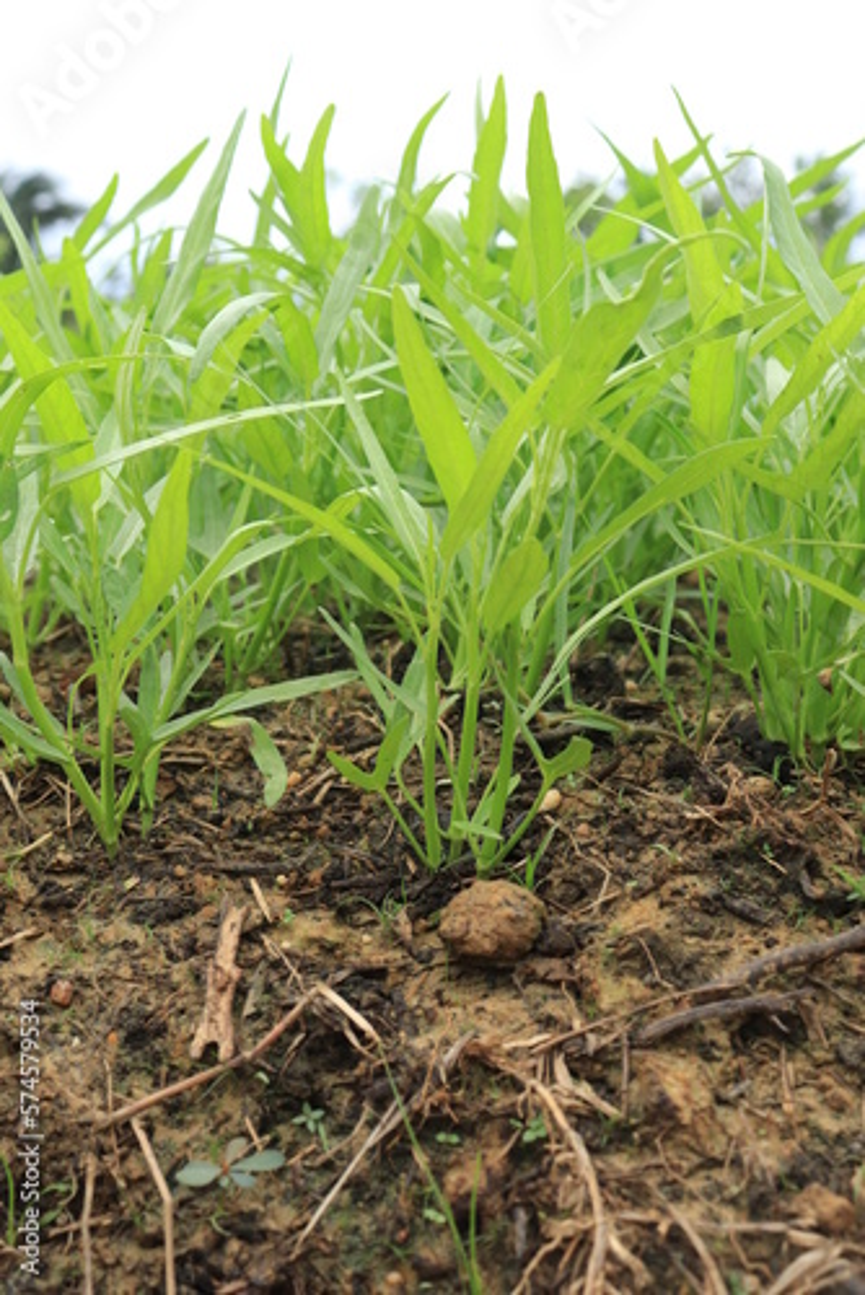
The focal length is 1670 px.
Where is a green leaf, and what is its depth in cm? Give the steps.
Pixel: (547, 234)
Endpoints: (539, 94), (555, 353)
Size in the image = sqrt((555 - 539)**2 + (353 - 94)**2) = 259 px
Physical size ~ 8.1 cm
Depth = focal length * physical size / size in the image = 1670 * 8.1 / 259 = 52.2 cm
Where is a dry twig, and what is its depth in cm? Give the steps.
Pixel: (221, 990)
Endpoints: (203, 1055), (234, 907)
Size in the image = sqrt((234 - 203)**2 + (1055 - 907)**2) = 151 px
Physical size ~ 4.6 cm
Depth = focal length * physical size / size in the image = 1670 * 4.6 / 151 = 50.9 cm
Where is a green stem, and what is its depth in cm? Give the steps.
Pixel: (503, 752)
Endpoints: (488, 871), (516, 630)
Size in the image = sqrt((516 - 488)**2 + (871 - 630)**2) = 243 px
Physical size ~ 7.8 cm
Depth = focal length * physical size / size in the image = 1670 * 7.8 / 243 = 53.6 cm
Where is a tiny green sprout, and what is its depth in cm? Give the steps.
Pixel: (231, 1166)
Endpoints: (177, 1177), (283, 1156)
Size in the image = sqrt((283 - 177)**2 + (1177 - 1156)**2) = 108 px
Physical size ~ 3.0 cm
Depth = focal length * physical size / size in the image = 1670 * 3.0 / 108 = 46.4 cm
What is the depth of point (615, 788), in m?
0.584
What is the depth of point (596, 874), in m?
0.544
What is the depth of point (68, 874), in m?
0.567
